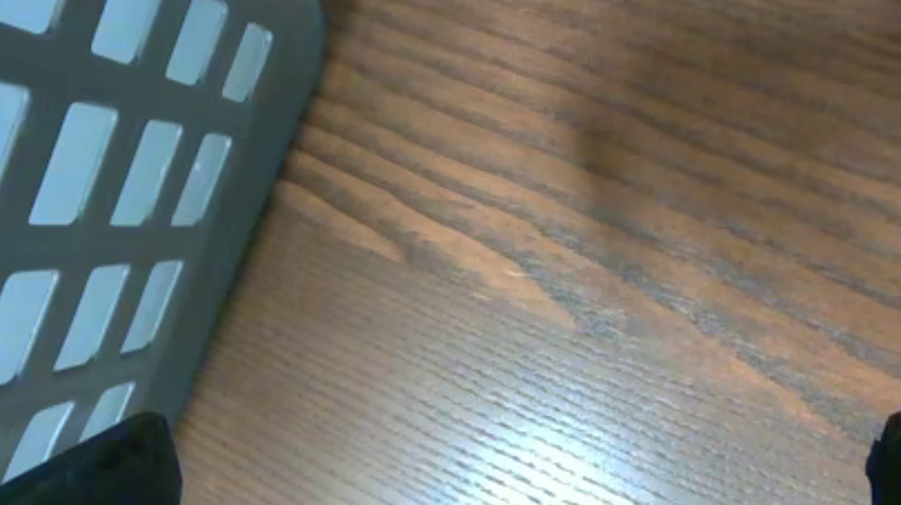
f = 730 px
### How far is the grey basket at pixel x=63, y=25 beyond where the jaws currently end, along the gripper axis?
approximately 53 millimetres

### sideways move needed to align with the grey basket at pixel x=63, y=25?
left 77 millimetres

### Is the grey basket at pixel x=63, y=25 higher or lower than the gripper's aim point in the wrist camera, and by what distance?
up 45 millimetres

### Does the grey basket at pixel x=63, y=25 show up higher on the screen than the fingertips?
yes

